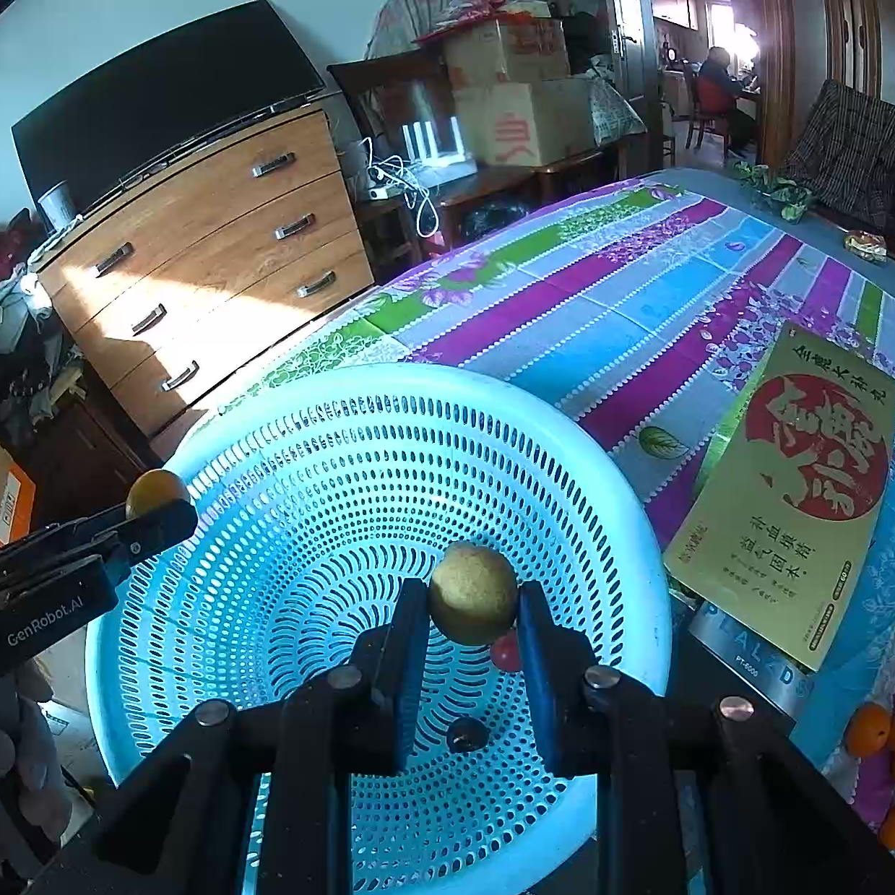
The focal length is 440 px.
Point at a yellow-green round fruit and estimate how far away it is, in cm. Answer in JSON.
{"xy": [473, 594], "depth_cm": 11.1}
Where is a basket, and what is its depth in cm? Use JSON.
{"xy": [300, 463], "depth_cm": 33.1}
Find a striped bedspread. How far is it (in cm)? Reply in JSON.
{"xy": [617, 304], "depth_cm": 51.2}
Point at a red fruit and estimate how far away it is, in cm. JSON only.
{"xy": [506, 652], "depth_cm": 26.8}
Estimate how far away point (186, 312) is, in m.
0.84
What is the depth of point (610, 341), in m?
0.47
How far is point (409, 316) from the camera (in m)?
0.54
